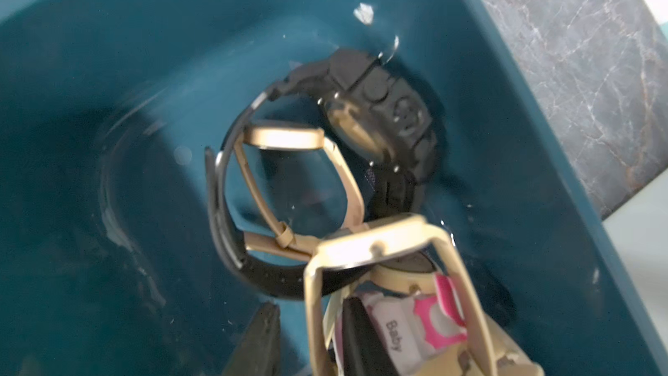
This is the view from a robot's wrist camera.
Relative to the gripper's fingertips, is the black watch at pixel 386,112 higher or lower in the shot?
higher
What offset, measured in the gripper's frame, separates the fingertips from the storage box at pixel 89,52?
left: 7.3cm, up: 7.8cm and forward: 3.4cm
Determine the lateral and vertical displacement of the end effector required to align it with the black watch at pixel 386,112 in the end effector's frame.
right: 2.5cm and up: 6.1cm
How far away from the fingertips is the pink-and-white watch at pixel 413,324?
3.3cm
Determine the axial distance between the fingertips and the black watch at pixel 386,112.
2.8cm
